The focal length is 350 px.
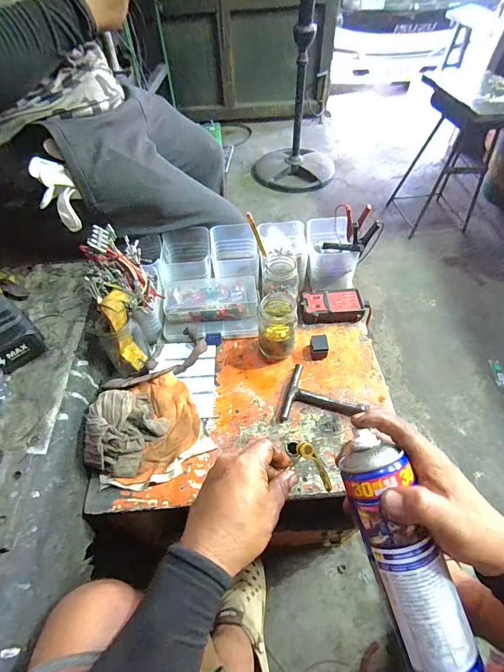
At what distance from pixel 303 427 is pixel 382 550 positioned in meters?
0.216

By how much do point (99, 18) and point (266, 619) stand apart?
42.71 inches

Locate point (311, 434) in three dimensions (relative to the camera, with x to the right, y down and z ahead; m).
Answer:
(0.087, 0.142, 0.508)

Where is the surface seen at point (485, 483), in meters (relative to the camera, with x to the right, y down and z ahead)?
(0.587, 0.371, 0.880)

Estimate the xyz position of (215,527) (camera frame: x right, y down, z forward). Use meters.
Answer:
(-0.033, 0.175, 0.318)

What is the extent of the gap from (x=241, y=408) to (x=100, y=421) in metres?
0.199

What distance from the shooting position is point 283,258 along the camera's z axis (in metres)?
0.593

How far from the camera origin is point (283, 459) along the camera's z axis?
39.8 centimetres

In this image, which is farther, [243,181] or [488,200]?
[243,181]

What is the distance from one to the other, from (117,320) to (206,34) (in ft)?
6.873

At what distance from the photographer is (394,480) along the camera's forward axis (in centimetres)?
30.7

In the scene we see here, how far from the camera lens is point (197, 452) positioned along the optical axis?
0.492 metres

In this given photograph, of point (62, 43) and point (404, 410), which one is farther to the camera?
point (404, 410)

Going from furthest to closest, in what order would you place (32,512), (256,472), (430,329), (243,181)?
(243,181) → (430,329) → (32,512) → (256,472)

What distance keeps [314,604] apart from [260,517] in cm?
62.7

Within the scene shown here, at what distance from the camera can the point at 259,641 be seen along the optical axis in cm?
66.4

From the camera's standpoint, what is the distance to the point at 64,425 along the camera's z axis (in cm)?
45.8

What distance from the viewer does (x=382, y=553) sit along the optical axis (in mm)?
310

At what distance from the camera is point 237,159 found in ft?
6.193

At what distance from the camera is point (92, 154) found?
54.4cm

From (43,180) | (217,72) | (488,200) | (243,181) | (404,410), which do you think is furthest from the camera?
(217,72)

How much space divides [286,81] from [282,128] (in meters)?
0.237

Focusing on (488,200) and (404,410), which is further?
(488,200)
